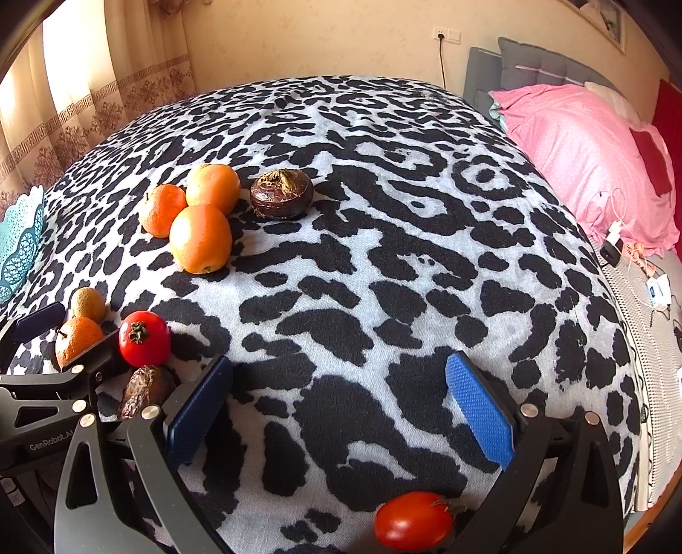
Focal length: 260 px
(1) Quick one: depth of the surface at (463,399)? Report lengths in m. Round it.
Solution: 0.09
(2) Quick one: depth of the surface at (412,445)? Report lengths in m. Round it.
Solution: 0.09
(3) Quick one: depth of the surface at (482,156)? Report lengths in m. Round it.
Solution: 0.21
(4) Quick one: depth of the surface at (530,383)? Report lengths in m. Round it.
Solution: 0.10
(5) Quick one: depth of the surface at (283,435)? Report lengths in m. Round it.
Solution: 0.09
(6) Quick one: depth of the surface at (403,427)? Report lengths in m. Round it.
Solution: 0.09
